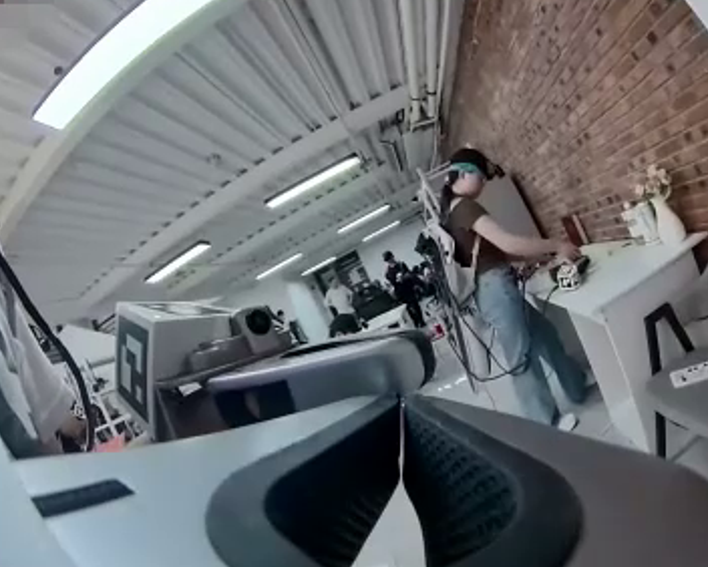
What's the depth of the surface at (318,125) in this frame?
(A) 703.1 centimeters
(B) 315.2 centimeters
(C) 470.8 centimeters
B
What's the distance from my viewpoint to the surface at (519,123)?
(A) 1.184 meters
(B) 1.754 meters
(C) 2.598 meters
B
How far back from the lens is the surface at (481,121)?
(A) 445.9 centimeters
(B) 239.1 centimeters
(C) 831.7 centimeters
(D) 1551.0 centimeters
B
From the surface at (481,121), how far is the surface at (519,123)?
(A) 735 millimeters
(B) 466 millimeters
A
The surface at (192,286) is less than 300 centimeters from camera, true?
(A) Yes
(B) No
B
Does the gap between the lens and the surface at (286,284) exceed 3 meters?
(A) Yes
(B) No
A
